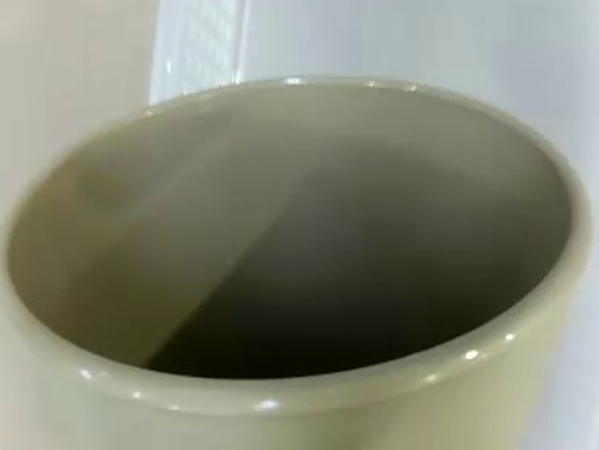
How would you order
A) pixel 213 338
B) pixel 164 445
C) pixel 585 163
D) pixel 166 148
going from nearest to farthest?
pixel 164 445
pixel 166 148
pixel 213 338
pixel 585 163

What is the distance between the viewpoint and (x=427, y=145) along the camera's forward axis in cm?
11.3

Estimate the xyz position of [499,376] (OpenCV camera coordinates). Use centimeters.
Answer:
(2.3, 1.7, 6.2)

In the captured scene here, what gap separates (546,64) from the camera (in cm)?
25.2

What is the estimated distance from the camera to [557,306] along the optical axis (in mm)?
64

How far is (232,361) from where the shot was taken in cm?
14.1

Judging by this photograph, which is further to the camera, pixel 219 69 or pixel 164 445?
pixel 219 69

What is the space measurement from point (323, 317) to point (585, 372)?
0.566 ft

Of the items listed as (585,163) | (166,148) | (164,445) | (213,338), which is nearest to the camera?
(164,445)

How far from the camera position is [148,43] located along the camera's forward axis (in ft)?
0.873

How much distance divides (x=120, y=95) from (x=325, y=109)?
17.7cm

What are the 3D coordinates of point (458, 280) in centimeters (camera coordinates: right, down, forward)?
(3.3, 1.1, 11.8)

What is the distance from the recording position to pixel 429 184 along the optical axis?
0.382 ft

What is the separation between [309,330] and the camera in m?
0.142

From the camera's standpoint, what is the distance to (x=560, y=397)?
0.247m

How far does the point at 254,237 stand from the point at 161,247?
0.022m

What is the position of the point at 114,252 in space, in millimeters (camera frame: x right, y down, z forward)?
(-36, 5, 109)

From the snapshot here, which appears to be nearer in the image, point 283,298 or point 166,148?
point 166,148

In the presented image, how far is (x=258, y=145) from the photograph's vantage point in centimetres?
12.3

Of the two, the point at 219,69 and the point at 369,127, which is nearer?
the point at 369,127

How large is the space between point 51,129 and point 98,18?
59mm

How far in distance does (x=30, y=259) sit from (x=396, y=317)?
0.082 metres

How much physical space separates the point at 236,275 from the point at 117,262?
0.031 m
